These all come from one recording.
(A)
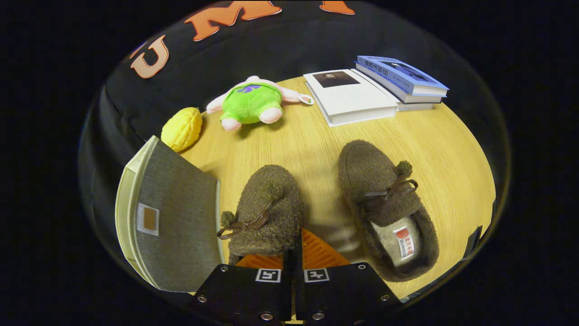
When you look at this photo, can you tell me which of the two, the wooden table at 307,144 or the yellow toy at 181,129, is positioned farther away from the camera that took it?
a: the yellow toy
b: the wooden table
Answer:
a
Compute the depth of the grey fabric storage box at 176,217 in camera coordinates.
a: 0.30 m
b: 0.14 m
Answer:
b
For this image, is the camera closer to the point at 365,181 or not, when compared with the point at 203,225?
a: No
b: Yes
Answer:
b
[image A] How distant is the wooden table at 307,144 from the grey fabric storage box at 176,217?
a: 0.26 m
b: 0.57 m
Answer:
a
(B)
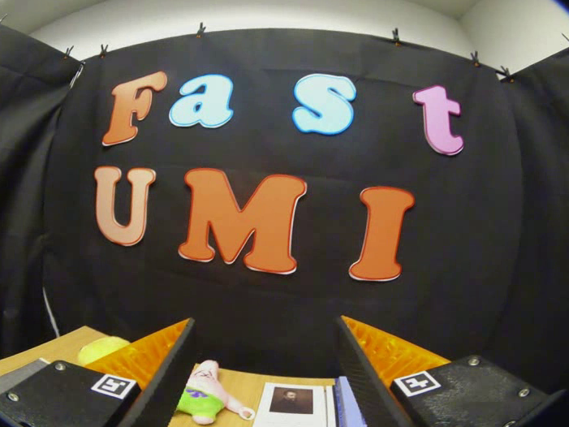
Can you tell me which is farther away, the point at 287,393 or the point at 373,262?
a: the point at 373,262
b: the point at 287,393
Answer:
a
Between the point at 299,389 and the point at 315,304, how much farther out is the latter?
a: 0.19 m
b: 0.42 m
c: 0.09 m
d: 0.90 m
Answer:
a
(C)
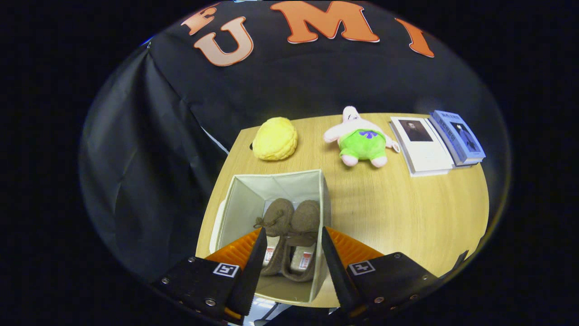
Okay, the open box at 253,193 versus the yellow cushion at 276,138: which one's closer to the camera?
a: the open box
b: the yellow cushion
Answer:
a
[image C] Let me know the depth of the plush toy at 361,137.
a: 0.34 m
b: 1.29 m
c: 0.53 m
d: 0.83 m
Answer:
a
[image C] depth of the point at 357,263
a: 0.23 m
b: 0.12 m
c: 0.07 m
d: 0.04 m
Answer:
c
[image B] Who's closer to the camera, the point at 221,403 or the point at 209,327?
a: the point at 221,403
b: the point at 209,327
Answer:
a
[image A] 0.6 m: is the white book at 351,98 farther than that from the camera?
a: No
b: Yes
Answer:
a
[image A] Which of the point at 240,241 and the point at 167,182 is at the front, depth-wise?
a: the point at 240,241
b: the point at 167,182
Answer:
a
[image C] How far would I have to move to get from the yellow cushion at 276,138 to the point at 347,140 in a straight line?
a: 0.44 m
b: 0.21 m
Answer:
b
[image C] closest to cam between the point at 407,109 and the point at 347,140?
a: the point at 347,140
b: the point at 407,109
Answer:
a
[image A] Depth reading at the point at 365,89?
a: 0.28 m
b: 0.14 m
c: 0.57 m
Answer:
a
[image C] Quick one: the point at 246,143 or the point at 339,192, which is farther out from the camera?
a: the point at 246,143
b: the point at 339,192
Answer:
a
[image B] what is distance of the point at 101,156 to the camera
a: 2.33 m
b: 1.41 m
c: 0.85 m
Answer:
c
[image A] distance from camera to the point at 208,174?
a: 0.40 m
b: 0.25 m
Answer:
b
